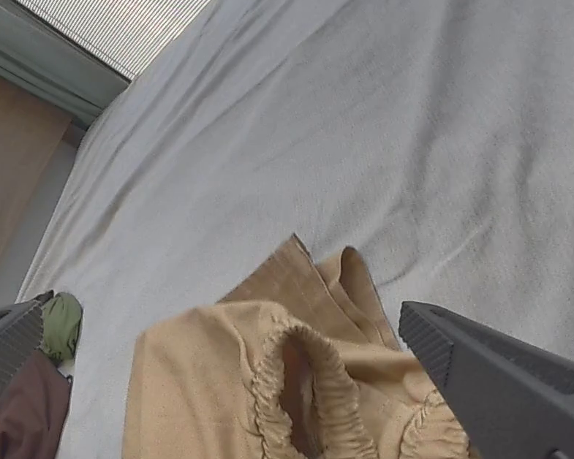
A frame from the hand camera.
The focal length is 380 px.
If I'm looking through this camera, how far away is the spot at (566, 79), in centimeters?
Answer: 18.2 centimeters
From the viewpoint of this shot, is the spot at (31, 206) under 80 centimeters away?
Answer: no
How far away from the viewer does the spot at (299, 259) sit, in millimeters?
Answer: 256 millimeters
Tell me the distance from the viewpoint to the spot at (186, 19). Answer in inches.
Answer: 42.7 inches
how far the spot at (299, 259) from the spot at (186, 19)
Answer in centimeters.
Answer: 113.7 centimeters
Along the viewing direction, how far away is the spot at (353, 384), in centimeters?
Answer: 17.9 centimeters
